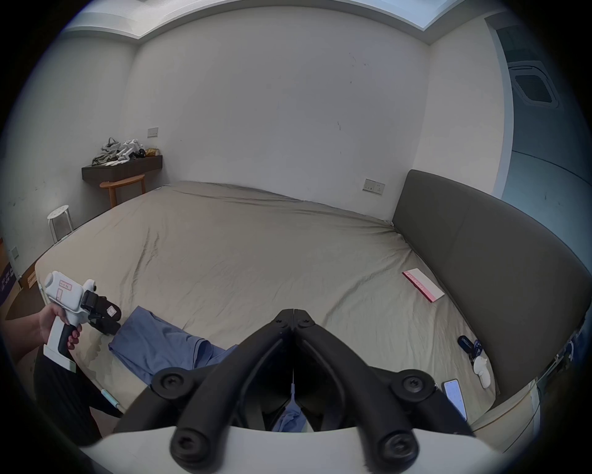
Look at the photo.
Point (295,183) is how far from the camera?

134.7 cm, roughly.

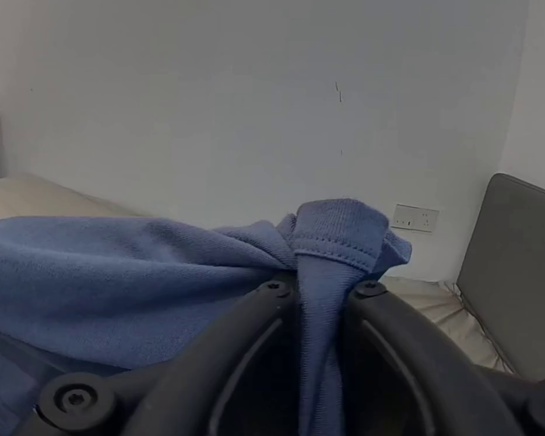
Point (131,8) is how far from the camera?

104.4 cm, roughly.

